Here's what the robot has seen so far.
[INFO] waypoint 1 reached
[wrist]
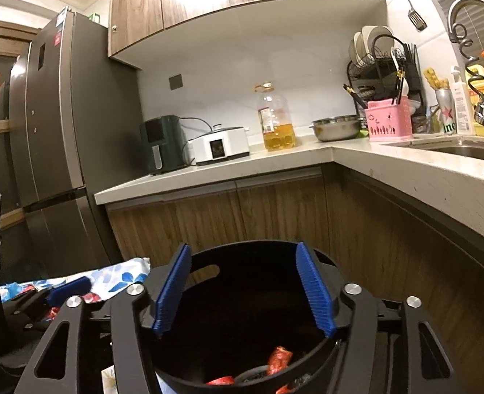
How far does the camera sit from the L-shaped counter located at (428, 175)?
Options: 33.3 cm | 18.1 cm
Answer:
18.1 cm
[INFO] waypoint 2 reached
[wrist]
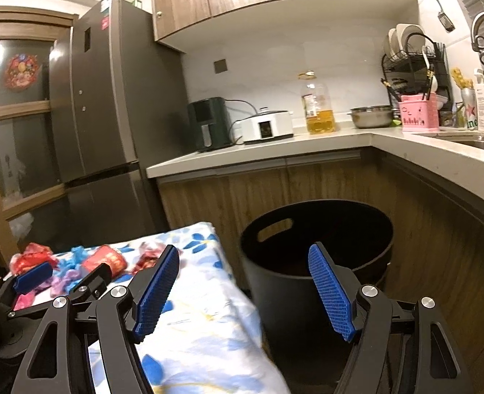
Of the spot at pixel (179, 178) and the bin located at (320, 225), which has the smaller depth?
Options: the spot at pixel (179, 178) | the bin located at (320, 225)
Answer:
the bin located at (320, 225)
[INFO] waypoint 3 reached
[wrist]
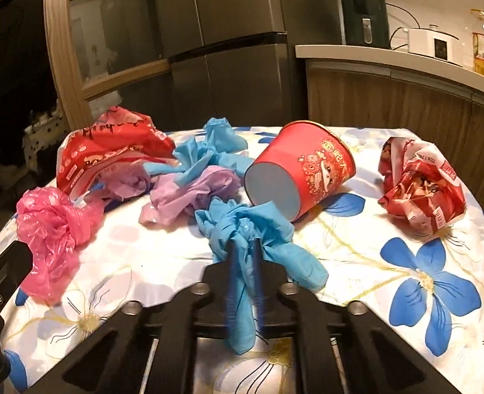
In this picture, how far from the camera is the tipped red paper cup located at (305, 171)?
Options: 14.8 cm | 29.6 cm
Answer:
14.8 cm
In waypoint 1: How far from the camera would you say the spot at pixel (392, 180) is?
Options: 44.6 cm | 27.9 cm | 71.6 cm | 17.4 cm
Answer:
27.9 cm
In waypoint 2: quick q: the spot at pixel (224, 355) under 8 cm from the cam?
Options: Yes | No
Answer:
No
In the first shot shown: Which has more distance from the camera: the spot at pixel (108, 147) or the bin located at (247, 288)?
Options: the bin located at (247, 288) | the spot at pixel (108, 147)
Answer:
the spot at pixel (108, 147)
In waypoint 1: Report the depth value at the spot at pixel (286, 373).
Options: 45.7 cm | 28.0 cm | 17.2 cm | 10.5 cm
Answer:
10.5 cm
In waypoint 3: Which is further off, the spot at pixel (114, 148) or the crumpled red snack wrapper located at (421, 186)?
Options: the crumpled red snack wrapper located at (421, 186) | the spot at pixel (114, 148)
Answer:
the spot at pixel (114, 148)
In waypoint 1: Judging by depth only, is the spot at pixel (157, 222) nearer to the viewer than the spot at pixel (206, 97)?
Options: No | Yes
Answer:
Yes
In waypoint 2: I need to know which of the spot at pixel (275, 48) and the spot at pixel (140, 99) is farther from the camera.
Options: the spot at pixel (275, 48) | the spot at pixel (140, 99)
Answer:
the spot at pixel (275, 48)
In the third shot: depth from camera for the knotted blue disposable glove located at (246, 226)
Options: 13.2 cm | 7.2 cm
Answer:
13.2 cm
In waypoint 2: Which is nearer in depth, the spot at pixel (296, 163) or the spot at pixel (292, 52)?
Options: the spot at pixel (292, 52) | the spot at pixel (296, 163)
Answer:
the spot at pixel (296, 163)
